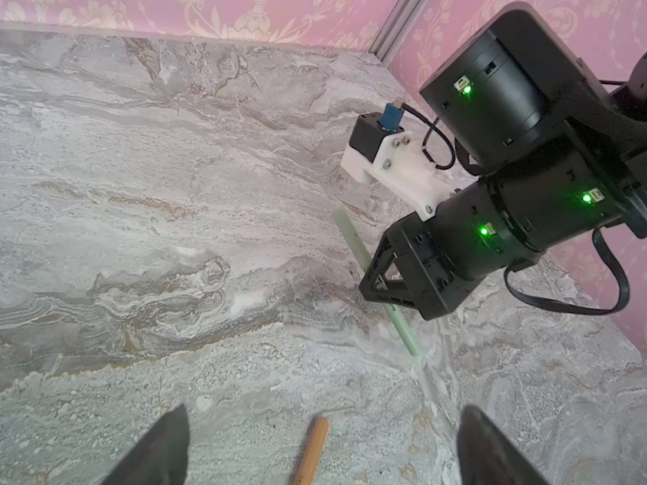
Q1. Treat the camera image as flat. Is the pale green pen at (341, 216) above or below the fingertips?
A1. above

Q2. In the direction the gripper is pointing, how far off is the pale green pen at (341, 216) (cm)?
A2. 33.3

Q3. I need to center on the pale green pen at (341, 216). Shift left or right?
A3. right

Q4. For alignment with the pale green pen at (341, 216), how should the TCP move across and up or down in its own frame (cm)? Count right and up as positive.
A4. [2.1, -12.9]

